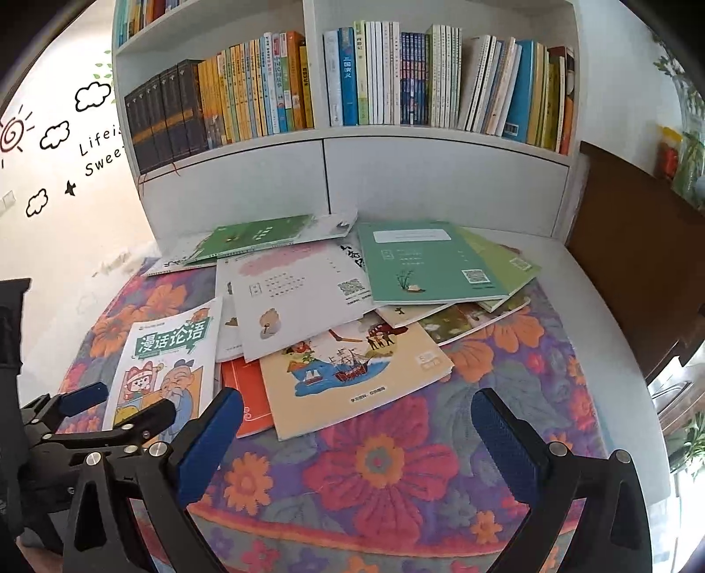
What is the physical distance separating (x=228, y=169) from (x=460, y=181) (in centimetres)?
45.3

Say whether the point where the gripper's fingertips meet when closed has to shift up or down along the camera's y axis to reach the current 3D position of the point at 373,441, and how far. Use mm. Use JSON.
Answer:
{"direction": "down", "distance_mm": 70}

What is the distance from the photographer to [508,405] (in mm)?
215

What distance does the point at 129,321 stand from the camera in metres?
0.329

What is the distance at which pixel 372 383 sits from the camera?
9.24 inches

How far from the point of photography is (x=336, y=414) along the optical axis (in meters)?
0.214

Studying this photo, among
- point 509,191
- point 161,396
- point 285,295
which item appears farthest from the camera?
point 509,191

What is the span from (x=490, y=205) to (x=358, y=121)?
0.979 ft

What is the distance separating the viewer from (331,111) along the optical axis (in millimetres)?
387

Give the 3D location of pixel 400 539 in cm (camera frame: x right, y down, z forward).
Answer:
(3.3, 16.6, 14.5)

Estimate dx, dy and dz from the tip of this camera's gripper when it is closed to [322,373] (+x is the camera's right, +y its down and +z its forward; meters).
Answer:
(-0.031, 0.020, 0.116)

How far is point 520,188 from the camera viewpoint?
1.358 feet

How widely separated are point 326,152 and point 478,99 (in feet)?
1.015

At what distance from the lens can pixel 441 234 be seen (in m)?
0.408

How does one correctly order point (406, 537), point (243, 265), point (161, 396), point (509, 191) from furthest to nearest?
1. point (509, 191)
2. point (243, 265)
3. point (161, 396)
4. point (406, 537)

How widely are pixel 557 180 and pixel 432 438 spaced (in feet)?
1.725

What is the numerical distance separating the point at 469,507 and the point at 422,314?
0.643 feet

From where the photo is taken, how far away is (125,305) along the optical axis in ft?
1.180

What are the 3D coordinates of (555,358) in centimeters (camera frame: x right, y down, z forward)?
(22.8, 5.2, 24.3)

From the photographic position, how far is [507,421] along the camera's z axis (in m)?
0.077

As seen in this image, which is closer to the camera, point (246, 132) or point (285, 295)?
point (285, 295)

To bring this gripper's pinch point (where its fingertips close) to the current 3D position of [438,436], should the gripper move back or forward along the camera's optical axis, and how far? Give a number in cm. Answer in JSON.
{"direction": "forward", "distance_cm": 7.4}

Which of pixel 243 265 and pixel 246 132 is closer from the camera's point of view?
pixel 243 265

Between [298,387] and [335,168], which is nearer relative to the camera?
[298,387]

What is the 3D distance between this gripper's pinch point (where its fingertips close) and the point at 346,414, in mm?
98

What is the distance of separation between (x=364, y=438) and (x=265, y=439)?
3.41 inches

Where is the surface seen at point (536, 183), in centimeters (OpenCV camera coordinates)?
(35.2, -25.1, 39.7)
